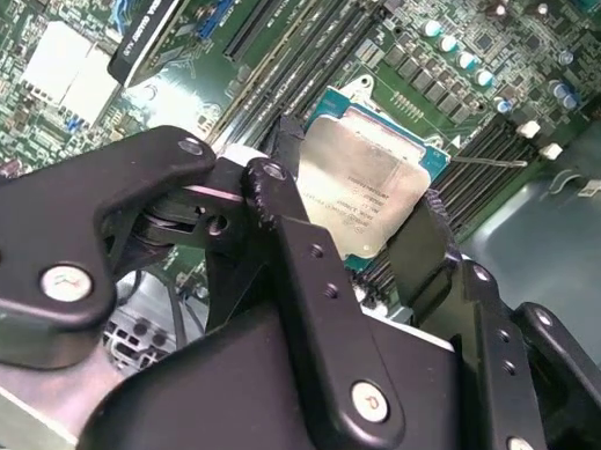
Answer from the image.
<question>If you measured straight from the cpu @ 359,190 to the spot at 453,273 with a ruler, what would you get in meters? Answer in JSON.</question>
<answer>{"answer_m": 0.040}</answer>
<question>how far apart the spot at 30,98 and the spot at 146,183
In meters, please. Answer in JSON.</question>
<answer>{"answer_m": 0.234}</answer>
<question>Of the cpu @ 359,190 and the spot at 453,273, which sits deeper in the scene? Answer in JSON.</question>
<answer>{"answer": "cpu @ 359,190"}</answer>
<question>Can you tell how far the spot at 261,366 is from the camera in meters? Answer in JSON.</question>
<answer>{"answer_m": 0.070}</answer>
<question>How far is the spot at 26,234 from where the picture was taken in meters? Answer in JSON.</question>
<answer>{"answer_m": 0.066}</answer>
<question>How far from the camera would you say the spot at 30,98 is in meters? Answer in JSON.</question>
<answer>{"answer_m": 0.272}</answer>
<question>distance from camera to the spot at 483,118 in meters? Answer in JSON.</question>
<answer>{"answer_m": 0.263}</answer>
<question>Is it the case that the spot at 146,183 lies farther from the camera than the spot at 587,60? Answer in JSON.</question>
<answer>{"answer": false}</answer>
